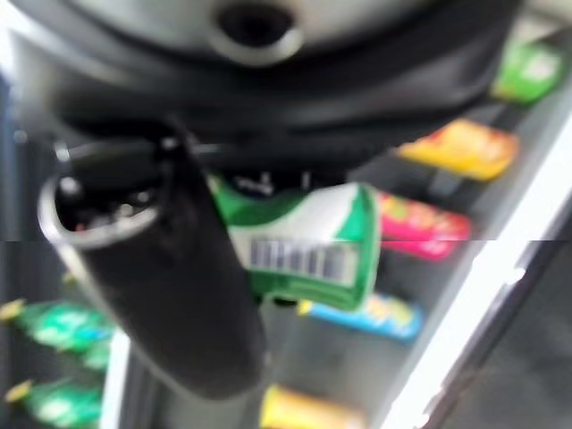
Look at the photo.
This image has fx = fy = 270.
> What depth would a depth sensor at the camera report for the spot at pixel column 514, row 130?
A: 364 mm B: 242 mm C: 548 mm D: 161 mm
A
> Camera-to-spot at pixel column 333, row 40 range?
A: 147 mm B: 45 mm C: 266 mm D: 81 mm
B
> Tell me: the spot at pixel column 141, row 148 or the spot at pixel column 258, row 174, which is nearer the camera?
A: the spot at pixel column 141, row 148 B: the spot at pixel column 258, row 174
A
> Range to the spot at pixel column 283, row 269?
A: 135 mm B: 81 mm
B
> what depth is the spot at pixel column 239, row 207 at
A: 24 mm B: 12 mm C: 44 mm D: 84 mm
D
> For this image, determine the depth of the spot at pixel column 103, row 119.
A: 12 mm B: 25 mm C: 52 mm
C
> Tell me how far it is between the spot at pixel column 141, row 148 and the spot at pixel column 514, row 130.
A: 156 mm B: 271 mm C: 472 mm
C
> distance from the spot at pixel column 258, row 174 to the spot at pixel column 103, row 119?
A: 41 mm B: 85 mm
A
